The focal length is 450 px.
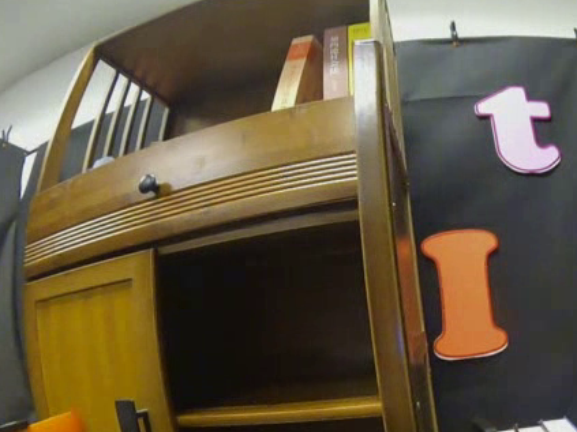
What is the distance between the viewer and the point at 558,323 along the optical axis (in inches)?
30.99

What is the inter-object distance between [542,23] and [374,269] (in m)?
1.446

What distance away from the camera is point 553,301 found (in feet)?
2.652

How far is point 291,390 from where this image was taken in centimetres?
60.0

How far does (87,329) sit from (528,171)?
97.5 cm

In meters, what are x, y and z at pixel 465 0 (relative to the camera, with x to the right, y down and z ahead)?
(0.496, -0.895, 1.277)

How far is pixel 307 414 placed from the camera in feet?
1.352

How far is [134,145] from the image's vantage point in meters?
1.027

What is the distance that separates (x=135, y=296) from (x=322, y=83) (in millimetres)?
527

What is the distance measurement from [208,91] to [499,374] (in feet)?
3.522

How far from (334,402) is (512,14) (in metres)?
1.420

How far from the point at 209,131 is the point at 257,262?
0.301 m

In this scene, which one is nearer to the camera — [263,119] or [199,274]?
[263,119]

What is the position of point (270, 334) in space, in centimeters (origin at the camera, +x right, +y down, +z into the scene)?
(-3.9, 25.0, 80.8)

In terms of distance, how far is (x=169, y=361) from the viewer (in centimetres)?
52.2

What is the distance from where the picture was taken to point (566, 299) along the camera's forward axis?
2.623 ft

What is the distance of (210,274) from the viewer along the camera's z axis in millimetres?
838

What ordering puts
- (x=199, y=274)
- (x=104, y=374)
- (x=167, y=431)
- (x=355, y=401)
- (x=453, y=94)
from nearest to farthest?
(x=355, y=401)
(x=167, y=431)
(x=104, y=374)
(x=199, y=274)
(x=453, y=94)

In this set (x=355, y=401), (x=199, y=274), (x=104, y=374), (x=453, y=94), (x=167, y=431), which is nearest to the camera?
(x=355, y=401)

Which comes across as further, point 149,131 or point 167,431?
point 149,131

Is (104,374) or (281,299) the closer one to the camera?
(104,374)

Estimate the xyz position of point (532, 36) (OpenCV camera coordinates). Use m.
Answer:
(0.659, -0.694, 1.115)

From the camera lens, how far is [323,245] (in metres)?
0.658
